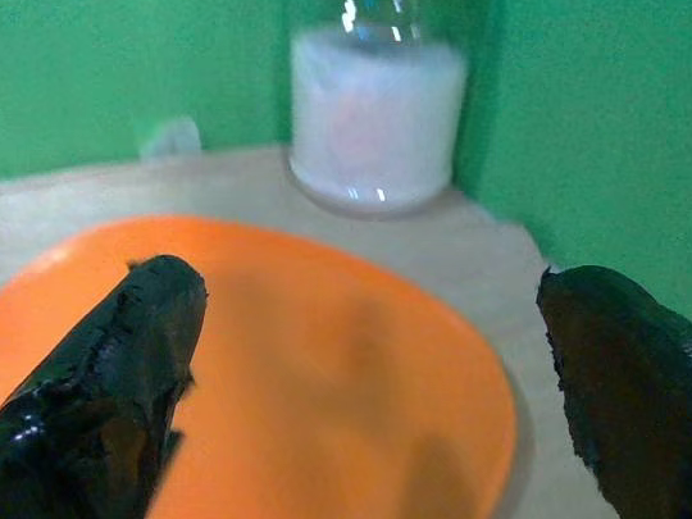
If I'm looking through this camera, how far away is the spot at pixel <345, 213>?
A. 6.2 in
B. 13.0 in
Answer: B. 13.0 in
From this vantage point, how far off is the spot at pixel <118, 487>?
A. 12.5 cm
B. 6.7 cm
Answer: B. 6.7 cm
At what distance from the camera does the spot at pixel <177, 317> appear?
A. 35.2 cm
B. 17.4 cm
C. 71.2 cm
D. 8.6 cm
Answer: D. 8.6 cm
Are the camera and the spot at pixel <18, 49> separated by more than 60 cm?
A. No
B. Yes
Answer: A. No
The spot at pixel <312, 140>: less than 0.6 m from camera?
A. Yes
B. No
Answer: A. Yes
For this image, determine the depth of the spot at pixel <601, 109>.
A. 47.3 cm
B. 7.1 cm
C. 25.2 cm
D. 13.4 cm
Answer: C. 25.2 cm
